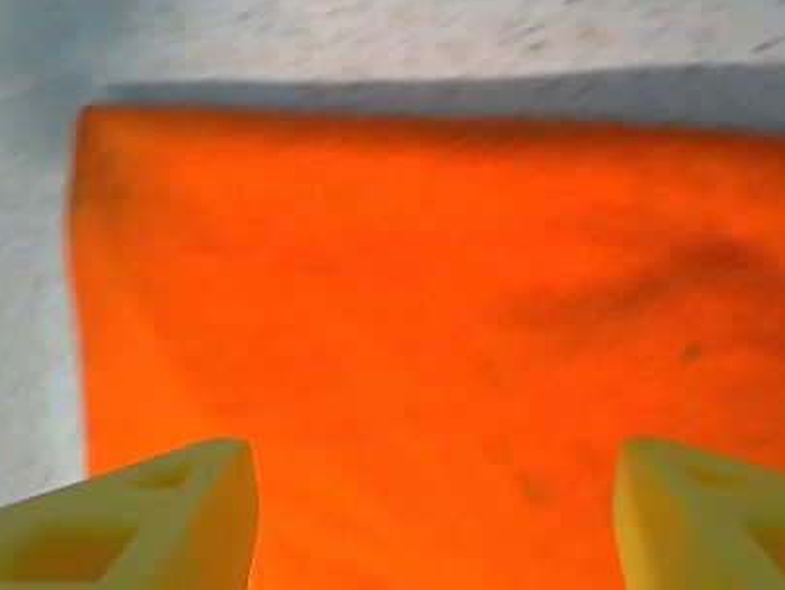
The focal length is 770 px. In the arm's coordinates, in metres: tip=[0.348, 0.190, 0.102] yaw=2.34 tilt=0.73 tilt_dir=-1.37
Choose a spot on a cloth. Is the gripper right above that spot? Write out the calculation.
Cloth: at (434, 315)
Where the gripper would land: (655, 336)
Offset right in the picture ~ -0.059 m
Offset up in the picture ~ -0.006 m, ignoring height (the point only appears above the landing spot because of the viewpoint)
Picture right, in the arm's axes = (cos(yaw), sin(yaw)) = (cos(2.34), sin(2.34)) = (-0.696, 0.718)
Picture up, in the arm's axes = (-sin(yaw), cos(yaw)) = (-0.718, -0.696)
Move = offset right * picture right + offset up * picture up = -0.059 * (-0.696, 0.718) + (-0.006) * (-0.718, -0.696) = (0.045, -0.038) m
Goal = tip + move = (0.348, 0.190) + (0.045, -0.038) = (0.393, 0.152) m
Distance to move = sqrt(0.045**2 + (-0.038)**2) = 0.059 m
Lined up (within 0.02 m)? 0.059 >= 0.02, so no
